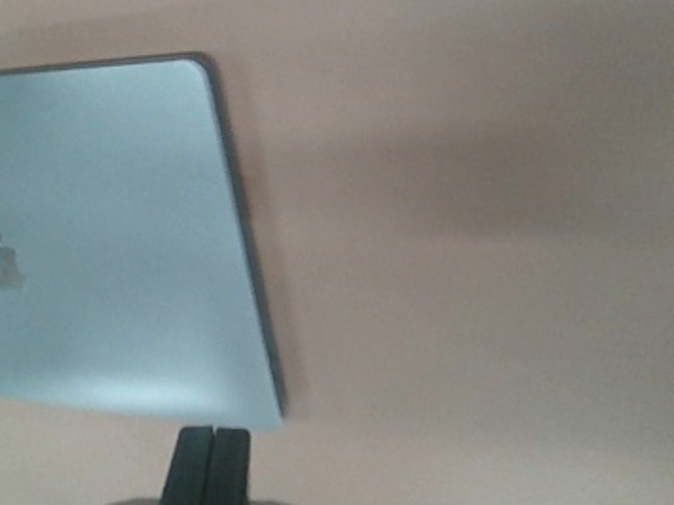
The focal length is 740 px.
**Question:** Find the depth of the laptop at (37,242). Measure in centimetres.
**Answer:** 39.2 centimetres

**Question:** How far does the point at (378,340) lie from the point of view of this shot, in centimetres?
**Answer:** 37.4 centimetres

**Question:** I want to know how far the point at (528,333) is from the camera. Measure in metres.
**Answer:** 0.348 metres

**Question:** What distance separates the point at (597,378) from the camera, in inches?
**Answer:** 13.9 inches

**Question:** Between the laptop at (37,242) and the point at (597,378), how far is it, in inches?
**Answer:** 11.5 inches

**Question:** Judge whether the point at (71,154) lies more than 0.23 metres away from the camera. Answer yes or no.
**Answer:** Yes

